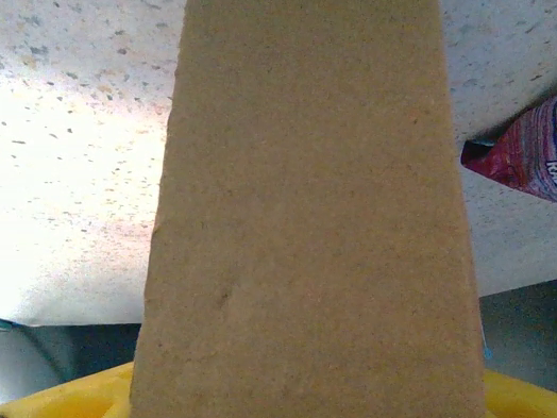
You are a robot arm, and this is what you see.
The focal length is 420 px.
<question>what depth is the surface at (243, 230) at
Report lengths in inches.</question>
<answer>2.6in</answer>
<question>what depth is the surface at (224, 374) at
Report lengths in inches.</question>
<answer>2.4in</answer>
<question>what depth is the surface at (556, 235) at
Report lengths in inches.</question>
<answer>12.1in</answer>
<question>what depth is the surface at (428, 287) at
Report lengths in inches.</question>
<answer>2.4in</answer>
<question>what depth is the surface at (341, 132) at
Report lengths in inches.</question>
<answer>2.8in</answer>
